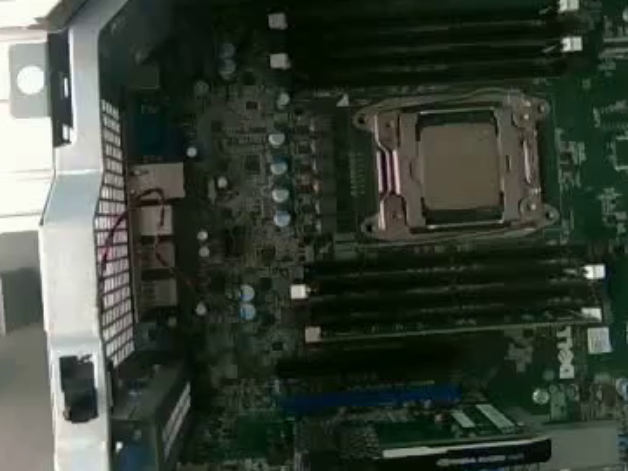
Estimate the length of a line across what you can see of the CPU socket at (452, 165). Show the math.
Real size ≈ 8.3 cm
Opposite edges: (378, 172), (538, 159)
Size in the image = √((538 − 378)² + (172 − 159)²) = 161 px
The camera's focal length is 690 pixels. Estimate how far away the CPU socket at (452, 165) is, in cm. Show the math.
Distance = focal length × real size ÷ size in the image = 690 × 8.3 ÷ 161 = 35.6 cm
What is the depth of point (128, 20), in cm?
25.8
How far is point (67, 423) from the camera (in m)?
0.20
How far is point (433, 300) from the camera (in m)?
0.35
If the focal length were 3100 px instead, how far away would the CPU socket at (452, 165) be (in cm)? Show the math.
Distance = focal length × real size ÷ size in the image = 3100 × 8.3 ÷ 161 = 159.8 cm
